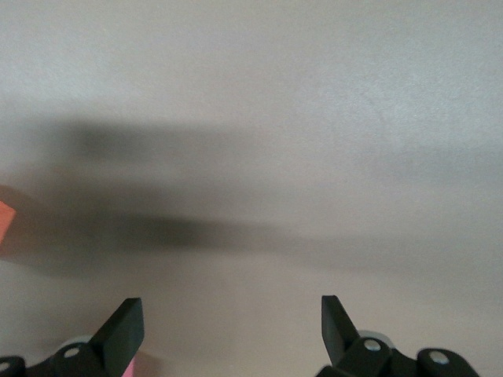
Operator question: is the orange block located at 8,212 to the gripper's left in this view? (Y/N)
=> Y
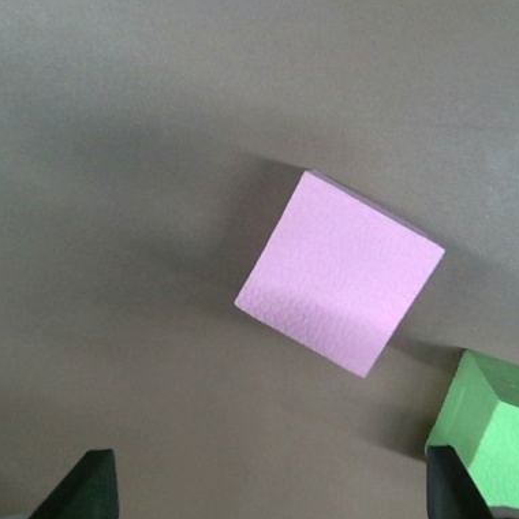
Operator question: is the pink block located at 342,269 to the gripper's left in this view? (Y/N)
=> N
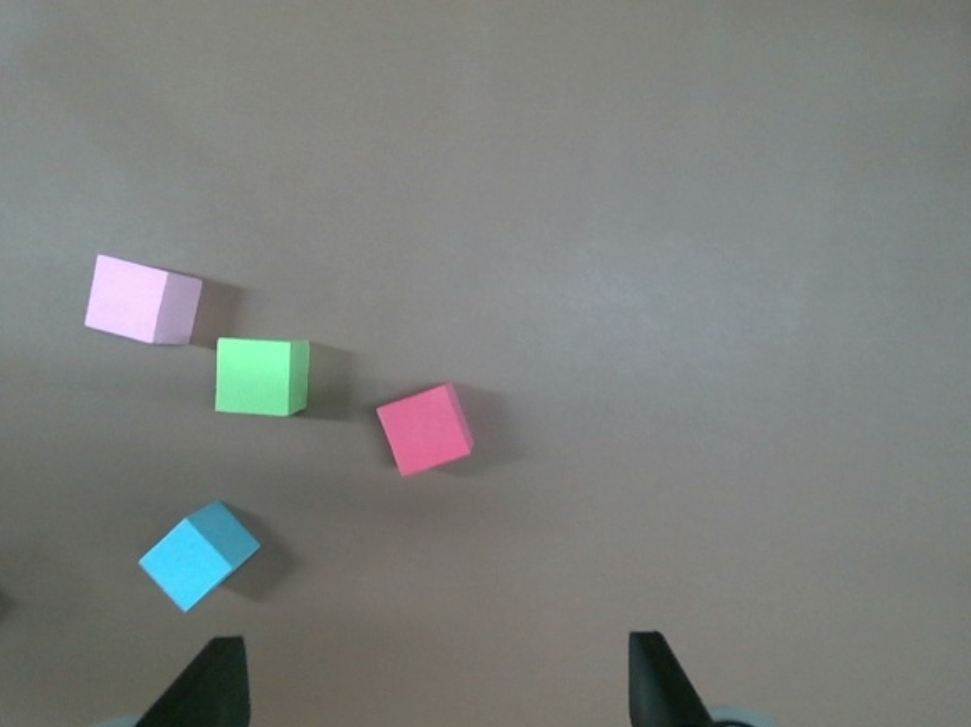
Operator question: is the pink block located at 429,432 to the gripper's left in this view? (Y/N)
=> Y
